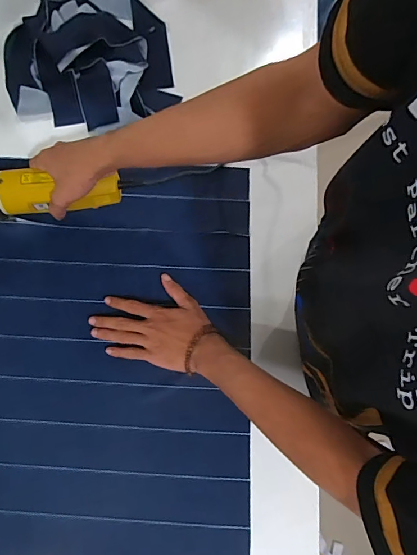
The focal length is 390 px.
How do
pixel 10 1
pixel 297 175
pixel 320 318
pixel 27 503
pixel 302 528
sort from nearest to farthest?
pixel 320 318 → pixel 27 503 → pixel 297 175 → pixel 10 1 → pixel 302 528

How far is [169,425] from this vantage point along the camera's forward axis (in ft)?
1.707

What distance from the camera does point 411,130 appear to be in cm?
28.2

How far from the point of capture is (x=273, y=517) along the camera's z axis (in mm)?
980

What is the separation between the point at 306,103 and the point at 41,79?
48.4 cm

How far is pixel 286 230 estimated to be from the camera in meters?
0.668

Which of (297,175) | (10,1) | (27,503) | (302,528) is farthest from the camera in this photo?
(302,528)

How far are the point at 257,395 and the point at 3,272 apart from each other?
0.411 metres

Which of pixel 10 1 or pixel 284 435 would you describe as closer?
pixel 284 435

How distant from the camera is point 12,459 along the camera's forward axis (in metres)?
0.461

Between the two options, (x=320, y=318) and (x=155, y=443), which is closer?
(x=320, y=318)

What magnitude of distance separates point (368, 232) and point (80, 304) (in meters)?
0.390

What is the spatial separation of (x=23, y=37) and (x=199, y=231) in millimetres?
469

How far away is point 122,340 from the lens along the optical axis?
0.536m

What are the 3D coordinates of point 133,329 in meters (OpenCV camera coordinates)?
(-0.110, 0.077, 0.535)

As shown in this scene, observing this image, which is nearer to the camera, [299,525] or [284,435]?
[284,435]

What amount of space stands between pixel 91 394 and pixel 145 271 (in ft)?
0.662

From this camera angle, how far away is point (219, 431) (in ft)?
1.726

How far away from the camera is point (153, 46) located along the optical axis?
2.332 ft

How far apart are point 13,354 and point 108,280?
0.587ft

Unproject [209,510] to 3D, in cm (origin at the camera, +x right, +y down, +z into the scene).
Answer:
(0.1, 31.5, 49.0)

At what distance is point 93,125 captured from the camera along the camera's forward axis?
0.648m

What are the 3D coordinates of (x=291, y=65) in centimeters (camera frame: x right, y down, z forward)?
(7.2, -19.5, 40.7)
